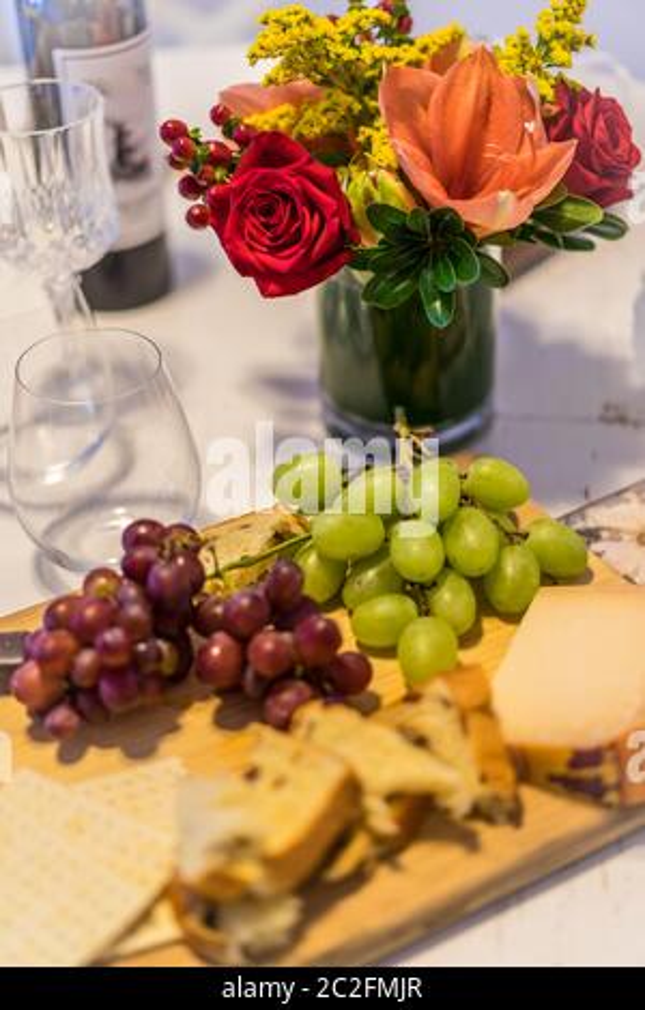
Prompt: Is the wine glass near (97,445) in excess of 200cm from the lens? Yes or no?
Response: no

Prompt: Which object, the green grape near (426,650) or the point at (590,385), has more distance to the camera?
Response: point at (590,385)

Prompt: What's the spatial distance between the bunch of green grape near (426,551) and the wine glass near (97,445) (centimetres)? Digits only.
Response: 18.6

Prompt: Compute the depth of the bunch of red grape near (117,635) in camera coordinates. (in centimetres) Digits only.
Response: 90.7

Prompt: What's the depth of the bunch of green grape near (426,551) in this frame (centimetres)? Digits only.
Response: 96.6

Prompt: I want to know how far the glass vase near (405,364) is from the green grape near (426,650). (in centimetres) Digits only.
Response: 21.0

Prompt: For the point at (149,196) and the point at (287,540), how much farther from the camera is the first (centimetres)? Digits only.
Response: 21.8

